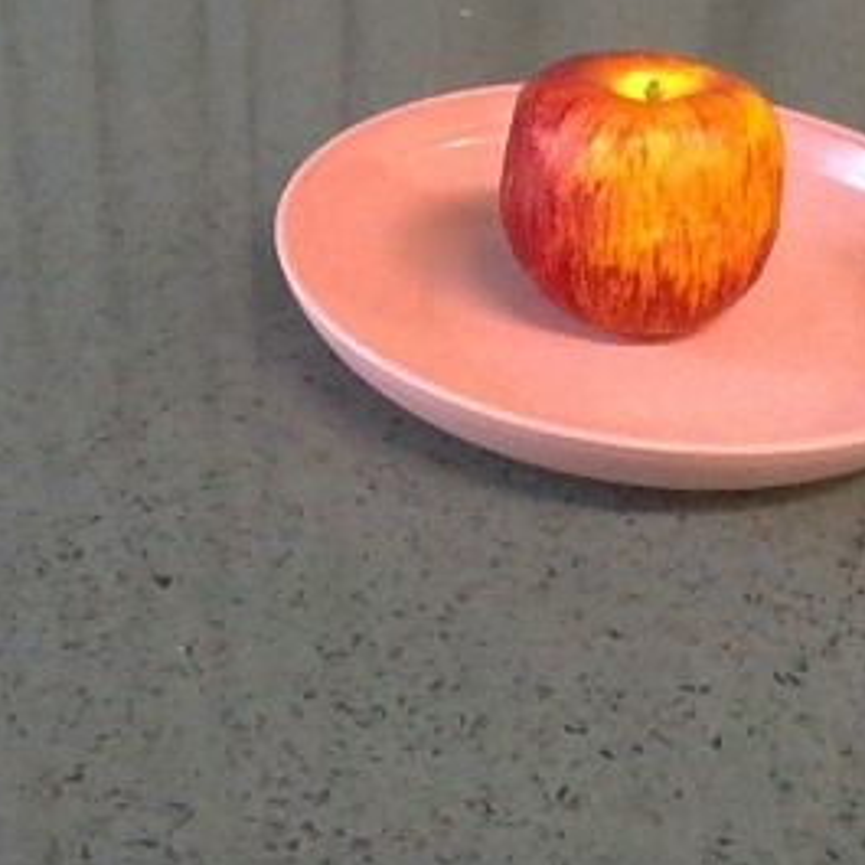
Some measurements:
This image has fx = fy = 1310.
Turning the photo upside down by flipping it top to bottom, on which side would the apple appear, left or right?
right
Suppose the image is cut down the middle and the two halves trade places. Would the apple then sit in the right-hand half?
no
